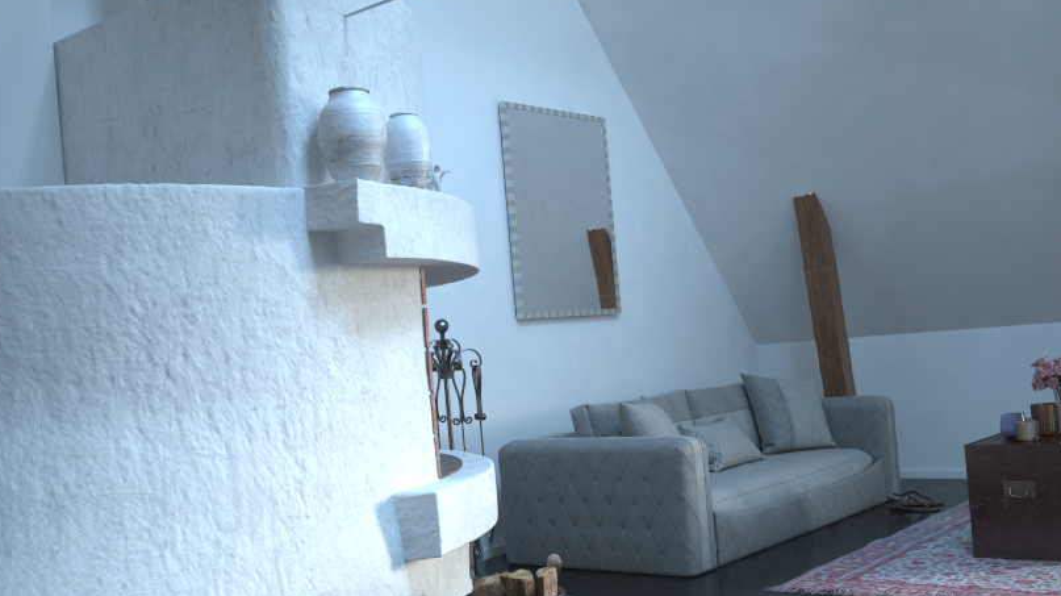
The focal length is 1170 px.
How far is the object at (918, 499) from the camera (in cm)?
653.9
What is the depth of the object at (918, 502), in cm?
639.8
